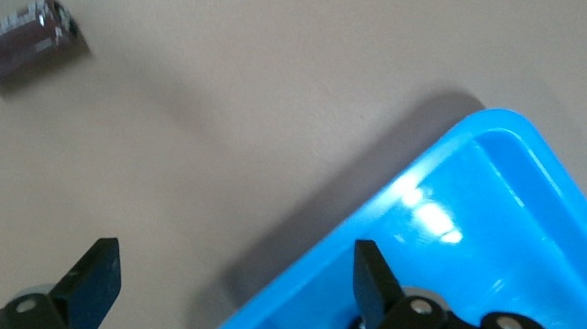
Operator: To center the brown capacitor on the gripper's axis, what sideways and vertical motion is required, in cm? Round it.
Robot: left: 11 centimeters, then up: 10 centimeters
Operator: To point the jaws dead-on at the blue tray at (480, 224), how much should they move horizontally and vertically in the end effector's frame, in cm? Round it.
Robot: right: 17 centimeters, then down: 3 centimeters
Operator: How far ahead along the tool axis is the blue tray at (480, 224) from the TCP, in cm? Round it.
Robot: approximately 12 centimeters
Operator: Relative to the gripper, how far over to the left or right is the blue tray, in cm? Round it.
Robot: right: 17 centimeters
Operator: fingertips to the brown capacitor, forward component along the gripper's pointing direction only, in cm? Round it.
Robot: approximately 6 centimeters
